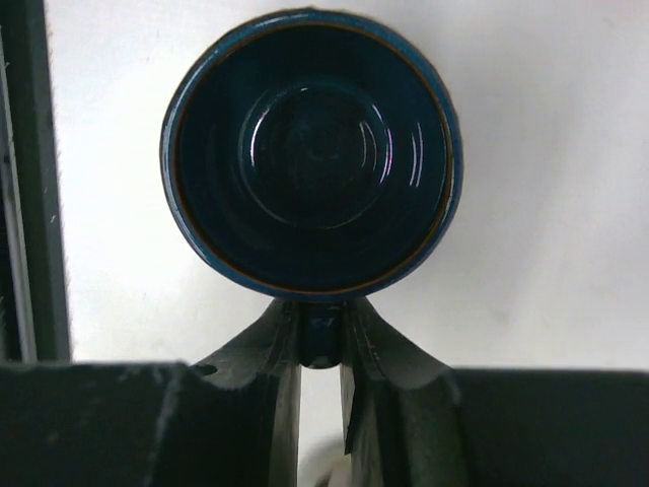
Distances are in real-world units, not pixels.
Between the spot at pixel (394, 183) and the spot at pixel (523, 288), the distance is 4.6 inches.
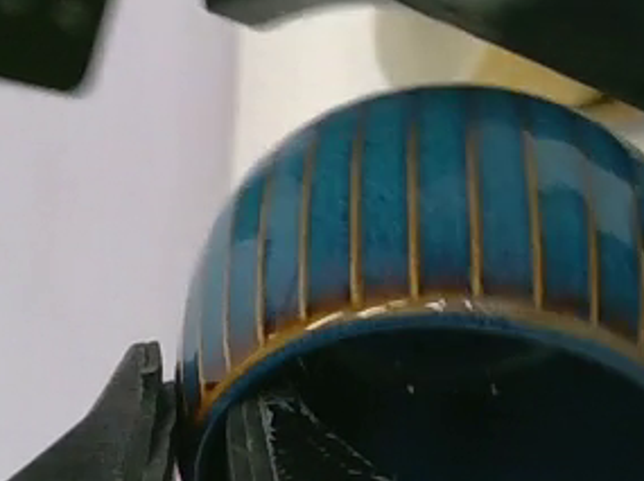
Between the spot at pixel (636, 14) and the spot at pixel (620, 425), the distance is 2.4 inches.
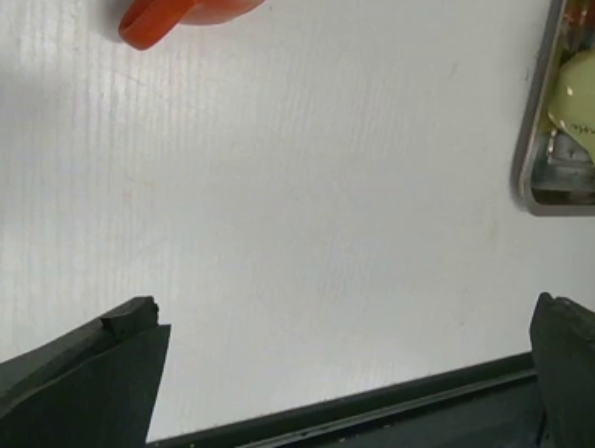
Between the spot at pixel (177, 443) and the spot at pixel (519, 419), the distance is 14.3 inches.
